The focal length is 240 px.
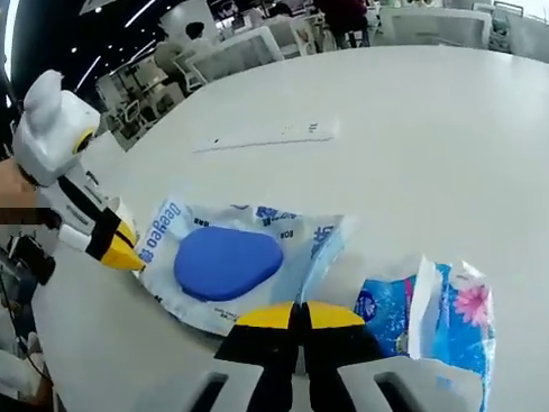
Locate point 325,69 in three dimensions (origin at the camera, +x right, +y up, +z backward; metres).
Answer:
(0.141, 0.399, -0.598)

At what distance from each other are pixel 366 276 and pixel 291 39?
2346 mm

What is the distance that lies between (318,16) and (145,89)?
3457mm

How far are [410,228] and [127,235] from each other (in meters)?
0.292

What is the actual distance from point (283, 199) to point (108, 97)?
214.67 inches

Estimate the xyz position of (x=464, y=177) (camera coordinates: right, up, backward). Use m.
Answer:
(0.214, 0.030, -0.206)

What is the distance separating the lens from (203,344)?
19.5 cm

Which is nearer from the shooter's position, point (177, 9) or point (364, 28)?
point (364, 28)

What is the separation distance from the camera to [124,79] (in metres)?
3.778

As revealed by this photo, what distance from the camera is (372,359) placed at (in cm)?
6.3

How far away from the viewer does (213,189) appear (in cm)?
35.9

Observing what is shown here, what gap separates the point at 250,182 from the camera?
13.26 inches

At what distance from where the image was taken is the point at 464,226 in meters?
0.174

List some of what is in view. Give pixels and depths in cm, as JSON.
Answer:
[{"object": "blue-oval packet", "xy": [226, 263], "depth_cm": 21.0}]

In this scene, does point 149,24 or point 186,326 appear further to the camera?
point 149,24

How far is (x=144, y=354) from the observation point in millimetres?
204

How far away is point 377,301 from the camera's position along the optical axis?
14.6 centimetres

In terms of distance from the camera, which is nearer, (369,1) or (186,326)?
(186,326)
